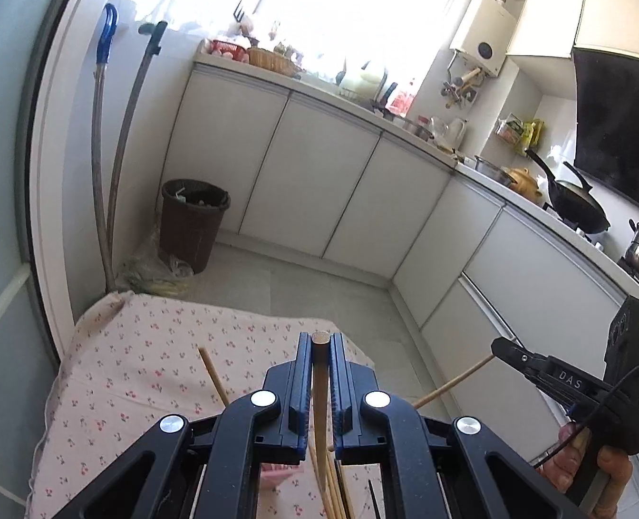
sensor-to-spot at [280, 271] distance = 132.2 cm.
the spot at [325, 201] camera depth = 123.6 cm.
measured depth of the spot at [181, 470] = 5.2 cm.
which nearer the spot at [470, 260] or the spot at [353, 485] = The spot at [353, 485].
